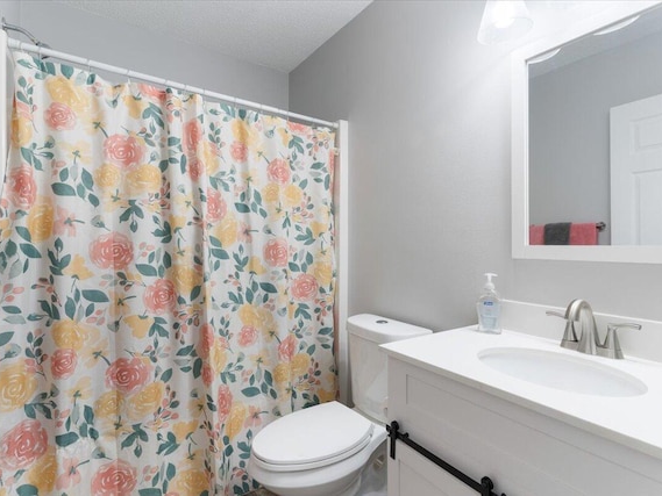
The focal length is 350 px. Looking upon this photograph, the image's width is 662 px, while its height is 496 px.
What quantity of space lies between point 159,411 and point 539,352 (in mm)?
1450

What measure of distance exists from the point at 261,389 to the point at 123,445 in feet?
1.92

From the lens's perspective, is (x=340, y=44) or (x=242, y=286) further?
(x=340, y=44)

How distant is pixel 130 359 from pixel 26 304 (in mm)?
402

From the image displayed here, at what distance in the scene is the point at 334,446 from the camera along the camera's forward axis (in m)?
1.26

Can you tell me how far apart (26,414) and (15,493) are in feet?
0.85

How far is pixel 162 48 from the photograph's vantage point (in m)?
2.13

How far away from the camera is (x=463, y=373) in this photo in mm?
796

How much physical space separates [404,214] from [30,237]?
1444 millimetres

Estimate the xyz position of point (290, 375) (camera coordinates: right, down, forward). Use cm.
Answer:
(-21, 66, 181)

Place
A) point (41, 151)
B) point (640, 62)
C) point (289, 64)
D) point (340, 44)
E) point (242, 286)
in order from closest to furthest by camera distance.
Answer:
point (640, 62), point (41, 151), point (242, 286), point (340, 44), point (289, 64)

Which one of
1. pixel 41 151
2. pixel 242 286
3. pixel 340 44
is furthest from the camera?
pixel 340 44

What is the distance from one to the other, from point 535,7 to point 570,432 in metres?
1.25

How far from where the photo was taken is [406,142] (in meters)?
1.59

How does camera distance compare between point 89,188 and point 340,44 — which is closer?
point 89,188

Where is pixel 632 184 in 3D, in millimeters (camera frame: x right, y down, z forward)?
(815, -173, 920)

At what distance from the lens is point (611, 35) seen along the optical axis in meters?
0.96

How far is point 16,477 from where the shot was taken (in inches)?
48.9

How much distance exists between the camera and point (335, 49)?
2.07m

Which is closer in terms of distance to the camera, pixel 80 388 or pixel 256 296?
pixel 80 388

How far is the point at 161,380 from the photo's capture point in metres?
1.49

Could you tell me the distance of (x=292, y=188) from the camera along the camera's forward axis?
1844 mm

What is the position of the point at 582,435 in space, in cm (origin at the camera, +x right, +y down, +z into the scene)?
(44, 33, 60)
